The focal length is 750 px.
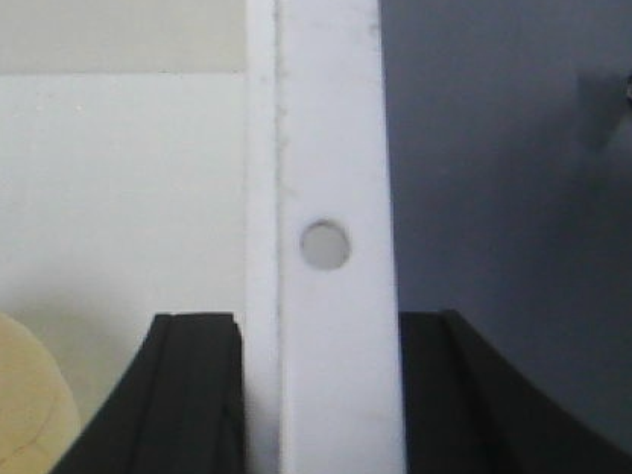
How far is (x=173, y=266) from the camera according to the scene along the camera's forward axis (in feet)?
1.062

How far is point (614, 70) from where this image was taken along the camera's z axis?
3.981 feet

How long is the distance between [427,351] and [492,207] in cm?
114.1

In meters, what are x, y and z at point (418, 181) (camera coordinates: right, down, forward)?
(0.166, -0.090, 1.218)

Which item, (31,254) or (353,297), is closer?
(353,297)

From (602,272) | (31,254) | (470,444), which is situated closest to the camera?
(470,444)

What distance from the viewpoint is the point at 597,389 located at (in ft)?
3.750

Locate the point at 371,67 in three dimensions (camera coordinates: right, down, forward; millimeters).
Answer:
(8, -23, 101)

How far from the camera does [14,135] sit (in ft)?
1.064

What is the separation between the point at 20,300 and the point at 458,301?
92.9 cm

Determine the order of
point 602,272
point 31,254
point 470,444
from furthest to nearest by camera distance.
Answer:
point 602,272 > point 31,254 > point 470,444

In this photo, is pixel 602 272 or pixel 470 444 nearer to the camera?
pixel 470 444

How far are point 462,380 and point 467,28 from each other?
122.8 cm

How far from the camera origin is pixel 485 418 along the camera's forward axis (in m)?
0.085

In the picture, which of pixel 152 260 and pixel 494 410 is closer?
pixel 494 410

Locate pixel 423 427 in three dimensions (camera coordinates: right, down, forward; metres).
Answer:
(0.012, 0.021, 0.086)

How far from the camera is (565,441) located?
0.261 ft

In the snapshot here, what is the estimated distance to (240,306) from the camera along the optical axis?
34.9 cm

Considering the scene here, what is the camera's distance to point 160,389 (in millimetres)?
90

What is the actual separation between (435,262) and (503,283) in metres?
0.108

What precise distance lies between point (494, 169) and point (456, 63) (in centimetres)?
18.7

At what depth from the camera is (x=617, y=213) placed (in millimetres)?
1209
